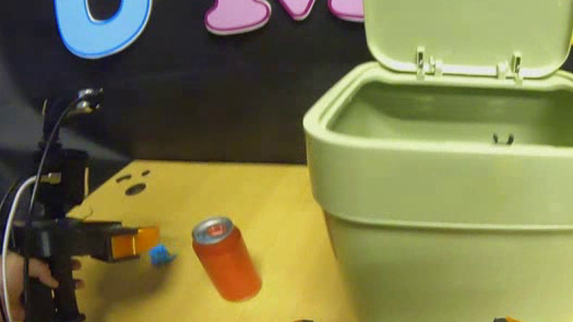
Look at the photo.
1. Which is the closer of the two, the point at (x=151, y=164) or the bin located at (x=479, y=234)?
the bin located at (x=479, y=234)
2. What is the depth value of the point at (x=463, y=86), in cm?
about 27.2 cm
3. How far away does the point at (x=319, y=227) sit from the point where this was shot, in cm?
about 55.1 cm
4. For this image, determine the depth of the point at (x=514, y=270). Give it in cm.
about 14.3 cm
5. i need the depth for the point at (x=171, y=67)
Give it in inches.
about 24.6 in
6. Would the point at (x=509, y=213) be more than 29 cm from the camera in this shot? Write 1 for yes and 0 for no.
0
